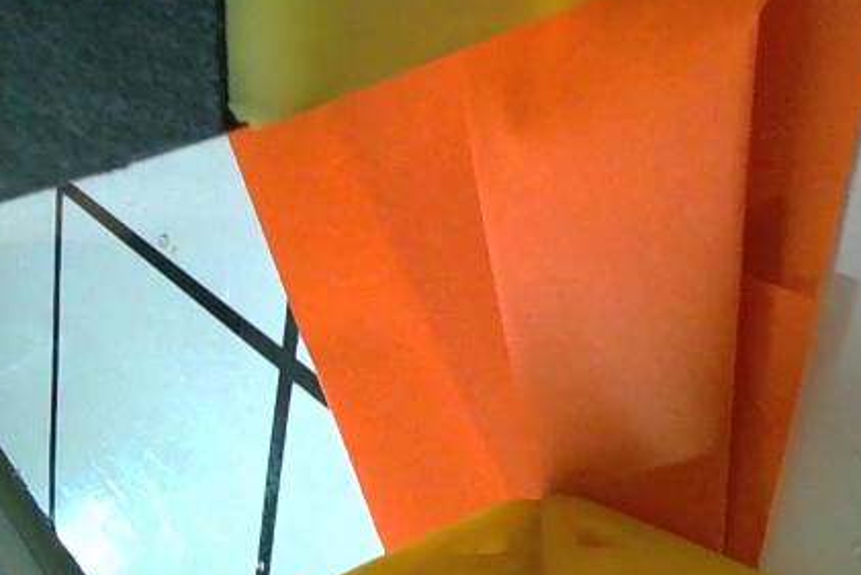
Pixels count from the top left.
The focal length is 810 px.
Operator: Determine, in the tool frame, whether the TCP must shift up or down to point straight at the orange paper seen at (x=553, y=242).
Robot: up
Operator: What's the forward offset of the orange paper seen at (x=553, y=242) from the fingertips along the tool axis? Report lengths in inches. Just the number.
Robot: 0.4
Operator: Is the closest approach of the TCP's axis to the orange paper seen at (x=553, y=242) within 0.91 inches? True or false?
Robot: false
